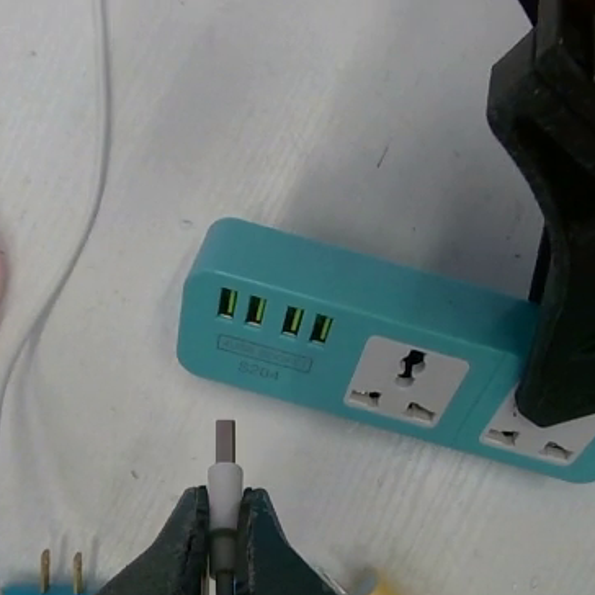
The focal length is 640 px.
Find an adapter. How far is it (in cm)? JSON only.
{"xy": [345, 334], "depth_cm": 20.1}
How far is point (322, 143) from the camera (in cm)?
25.1
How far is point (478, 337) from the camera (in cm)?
19.4
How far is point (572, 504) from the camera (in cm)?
24.7
